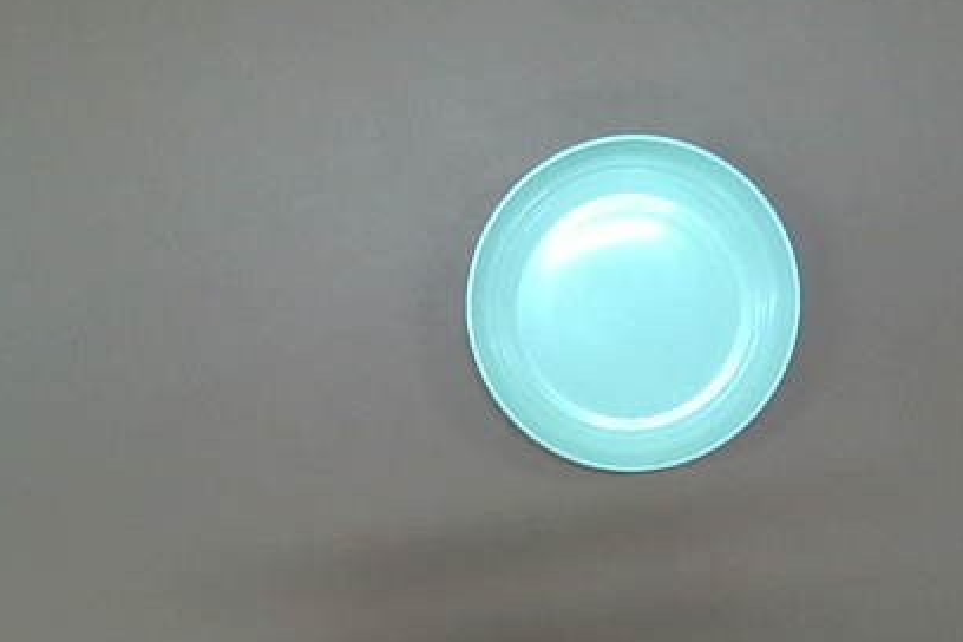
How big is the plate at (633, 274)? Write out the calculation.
True size ≈ 19.7 cm
Opposite edges: (633, 135), (633, 470)
Size in the image = 470 - 135 = 335 px
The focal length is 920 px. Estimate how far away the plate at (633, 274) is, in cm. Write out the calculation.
Depth = focal length × true size / size in the image = 920 × 19.7 / 335 = 54.1 cm
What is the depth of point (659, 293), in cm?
55.9
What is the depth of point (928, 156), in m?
0.554
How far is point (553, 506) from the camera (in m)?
0.582
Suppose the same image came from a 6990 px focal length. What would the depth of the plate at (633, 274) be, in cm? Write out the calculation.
Depth = focal length × true size / size in the image = 6990 × 19.7 / 335 = 411.1 cm
